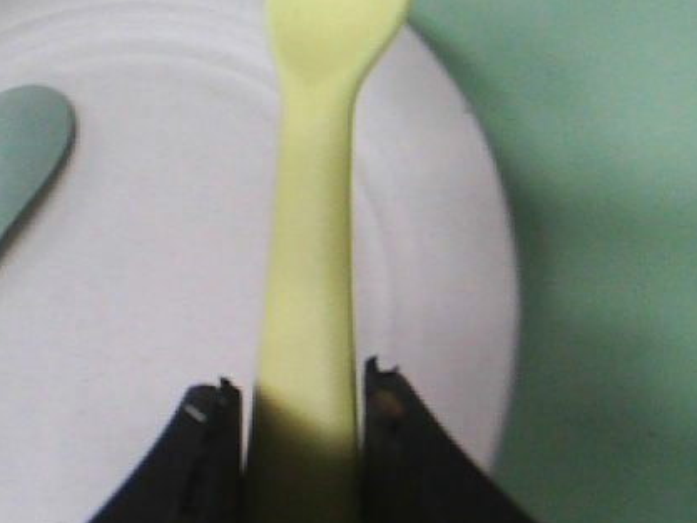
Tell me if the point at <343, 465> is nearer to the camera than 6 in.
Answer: Yes
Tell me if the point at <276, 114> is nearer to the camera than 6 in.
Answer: No
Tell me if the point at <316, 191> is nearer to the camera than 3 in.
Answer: No
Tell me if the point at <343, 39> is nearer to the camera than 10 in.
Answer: Yes
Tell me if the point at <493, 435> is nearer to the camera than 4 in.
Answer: No
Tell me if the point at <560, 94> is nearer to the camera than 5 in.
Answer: No
